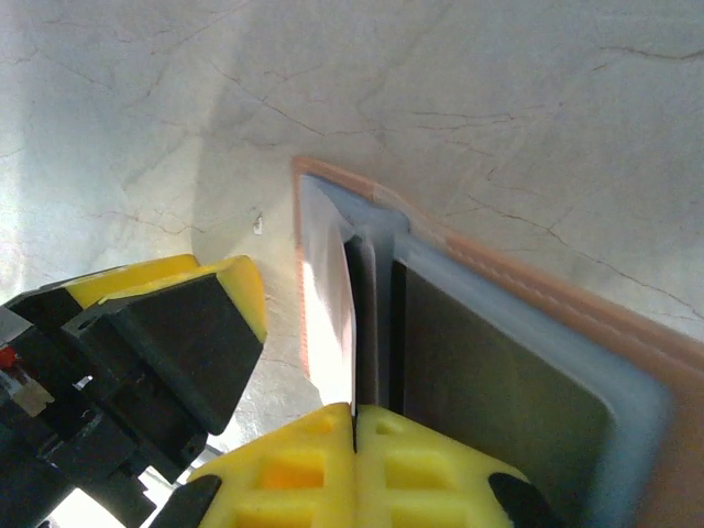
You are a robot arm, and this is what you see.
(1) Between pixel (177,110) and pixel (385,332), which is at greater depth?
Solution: Pixel (177,110).
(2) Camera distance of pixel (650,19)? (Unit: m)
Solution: Approx. 0.104 m.
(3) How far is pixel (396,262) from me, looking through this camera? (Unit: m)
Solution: Approx. 0.103 m.
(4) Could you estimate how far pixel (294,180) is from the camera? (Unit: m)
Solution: Approx. 0.175 m.
